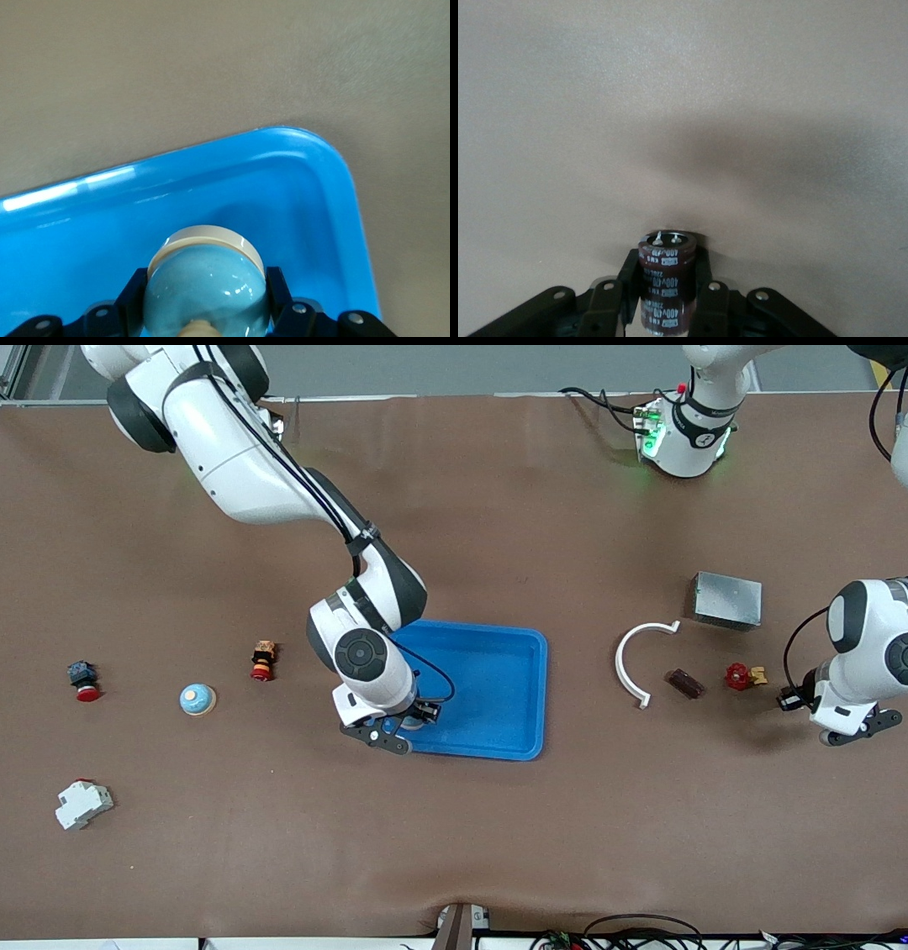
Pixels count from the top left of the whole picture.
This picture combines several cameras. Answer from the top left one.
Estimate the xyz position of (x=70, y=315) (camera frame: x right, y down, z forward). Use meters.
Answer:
(-0.104, 0.099, 0.196)

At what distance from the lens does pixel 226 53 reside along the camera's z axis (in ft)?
0.541

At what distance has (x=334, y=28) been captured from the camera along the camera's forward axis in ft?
0.520

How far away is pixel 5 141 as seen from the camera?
0.184 metres

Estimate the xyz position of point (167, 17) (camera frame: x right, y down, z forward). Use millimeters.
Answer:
(-32, -84, 165)

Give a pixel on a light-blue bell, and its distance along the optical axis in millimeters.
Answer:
(206, 285), 118 millimeters

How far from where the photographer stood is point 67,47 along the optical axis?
17.2 cm

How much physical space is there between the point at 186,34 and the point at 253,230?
0.391ft

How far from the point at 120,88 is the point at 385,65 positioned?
150 millimetres

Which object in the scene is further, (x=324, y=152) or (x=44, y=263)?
(x=44, y=263)

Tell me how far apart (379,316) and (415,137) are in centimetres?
10.0

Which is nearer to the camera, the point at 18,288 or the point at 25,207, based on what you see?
the point at 25,207

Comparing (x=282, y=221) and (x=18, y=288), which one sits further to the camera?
(x=18, y=288)

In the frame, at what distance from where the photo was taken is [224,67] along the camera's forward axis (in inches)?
6.54

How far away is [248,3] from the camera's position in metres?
0.160

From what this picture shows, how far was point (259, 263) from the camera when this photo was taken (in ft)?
0.446

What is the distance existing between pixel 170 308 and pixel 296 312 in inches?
1.96

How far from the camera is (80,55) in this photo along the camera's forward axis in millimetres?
172
